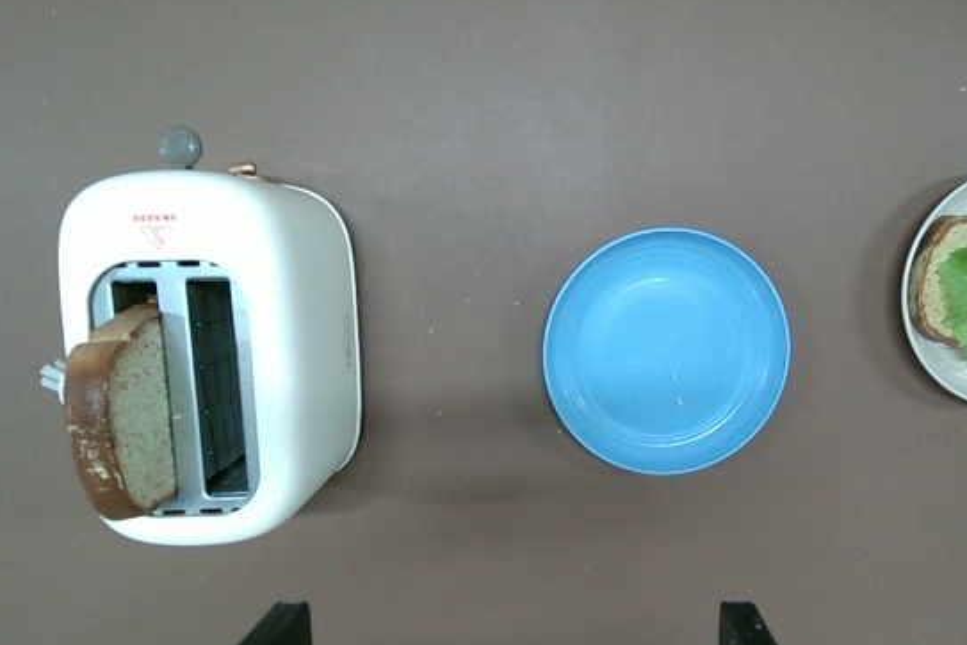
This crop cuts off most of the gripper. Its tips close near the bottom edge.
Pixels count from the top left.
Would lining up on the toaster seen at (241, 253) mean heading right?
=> No.
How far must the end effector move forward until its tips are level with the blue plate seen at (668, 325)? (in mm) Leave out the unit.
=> 405
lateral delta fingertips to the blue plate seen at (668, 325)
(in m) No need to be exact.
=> right: 0.10
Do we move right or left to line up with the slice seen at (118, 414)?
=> left
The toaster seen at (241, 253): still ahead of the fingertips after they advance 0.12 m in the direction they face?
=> Yes.
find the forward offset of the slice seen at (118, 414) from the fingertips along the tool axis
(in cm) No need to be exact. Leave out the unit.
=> 18
